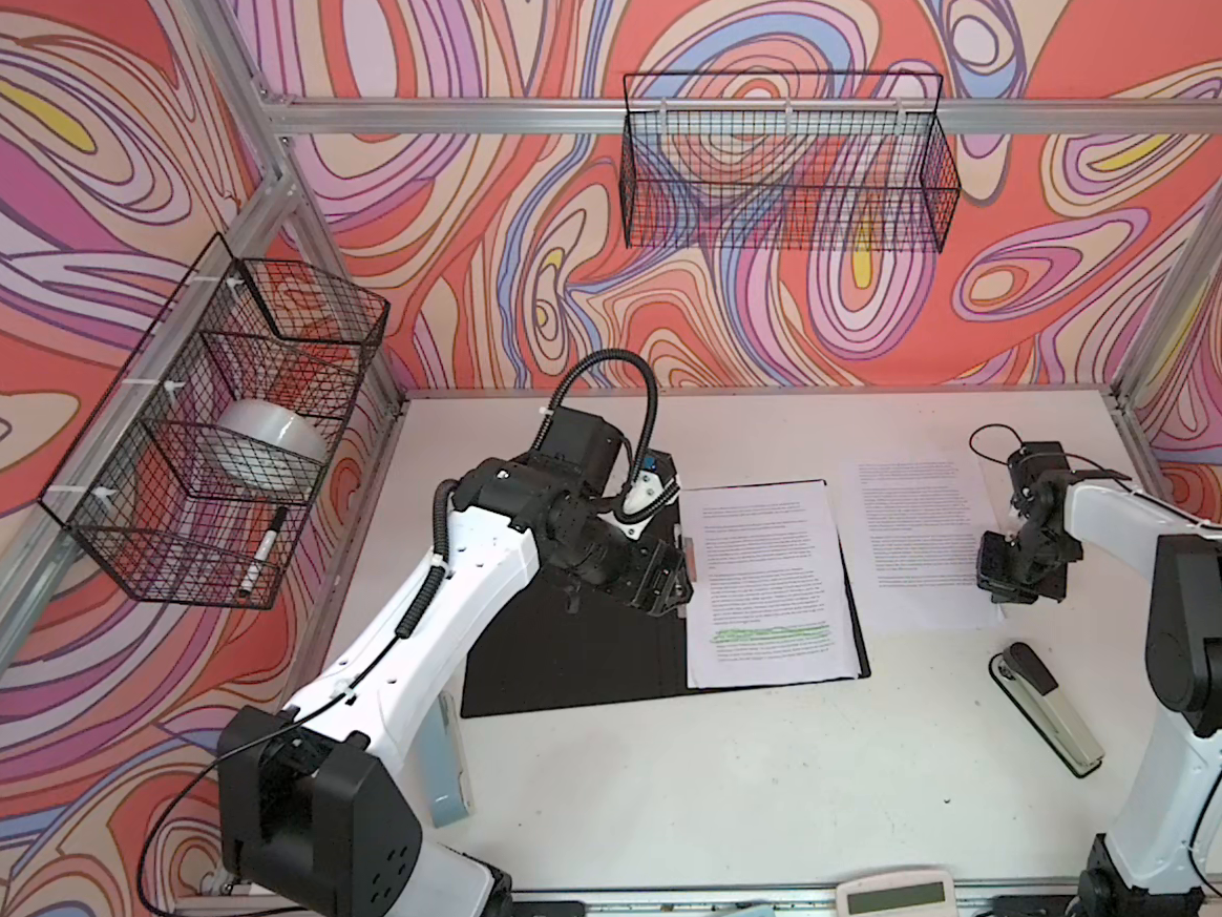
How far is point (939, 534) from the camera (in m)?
1.063
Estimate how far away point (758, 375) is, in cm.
126.5
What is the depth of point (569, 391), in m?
0.666
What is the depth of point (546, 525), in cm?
56.6
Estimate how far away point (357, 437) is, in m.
1.175
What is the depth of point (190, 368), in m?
0.754
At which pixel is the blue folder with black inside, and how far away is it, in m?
(771, 598), 0.996 m
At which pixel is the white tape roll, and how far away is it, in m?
(270, 419), 0.754 m
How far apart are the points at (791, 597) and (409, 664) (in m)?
0.607
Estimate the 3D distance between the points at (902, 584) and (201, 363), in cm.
83.9
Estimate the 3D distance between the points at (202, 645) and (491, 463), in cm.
49.6
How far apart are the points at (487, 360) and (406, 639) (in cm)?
82.4
